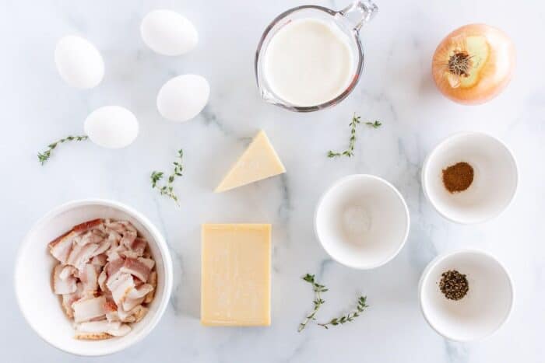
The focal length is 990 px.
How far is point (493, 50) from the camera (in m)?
0.927
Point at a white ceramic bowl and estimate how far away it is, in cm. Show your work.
Location: (43, 267)
Edge pixels: (19, 307), (161, 237)
Span in the image = sqrt((161 - 19)**2 + (307 - 237)**2) = 158 px
Real span ~ 14.3 cm
Distance from the camera = focal length * real span / span in the image = 990 * 14.3 / 158 = 89.6 cm
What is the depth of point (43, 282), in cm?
91.2
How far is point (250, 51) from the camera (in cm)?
97.2
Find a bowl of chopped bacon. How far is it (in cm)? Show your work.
Location: (93, 277)
Edge pixels: (24, 315), (163, 239)
Span in the image = sqrt((163 - 24)**2 + (315 - 239)**2) = 158 px
Real span ~ 14.6 cm
Distance from the camera = focal length * real span / span in the image = 990 * 14.6 / 158 = 91.5 cm
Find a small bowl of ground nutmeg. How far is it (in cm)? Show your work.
Location: (470, 177)
Edge pixels: (422, 186), (516, 168)
Span in the image = sqrt((516 - 422)**2 + (186 - 168)**2) = 96 px
Real span ~ 9.4 cm
Distance from the camera = focal length * real span / span in the image = 990 * 9.4 / 96 = 96.9 cm
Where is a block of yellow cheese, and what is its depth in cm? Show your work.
Location: (235, 274)
Edge pixels: (234, 326), (237, 225)
Span in the image = sqrt((237 - 234)**2 + (326 - 225)**2) = 101 px
Real span ~ 9.8 cm
Distance from the camera = focal length * real span / span in the image = 990 * 9.8 / 101 = 96.1 cm
